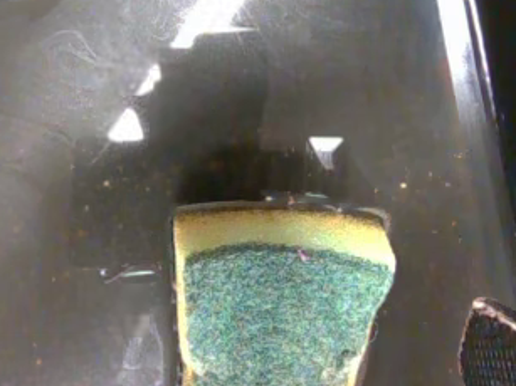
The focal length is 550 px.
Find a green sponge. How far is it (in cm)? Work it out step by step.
Pixel: (283, 269)
Edges: (179, 317), (373, 317)
Apparent size = 373 - 179 = 194 px
True size: about 4.6 cm
Distance from the camera = focal length * true size / apparent size = 550 * 4.6 / 194 = 13.0 cm
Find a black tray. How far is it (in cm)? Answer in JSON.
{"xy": [44, 69], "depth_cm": 15.1}
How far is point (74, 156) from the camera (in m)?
0.154
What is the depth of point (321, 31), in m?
0.150
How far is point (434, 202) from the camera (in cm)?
15.3
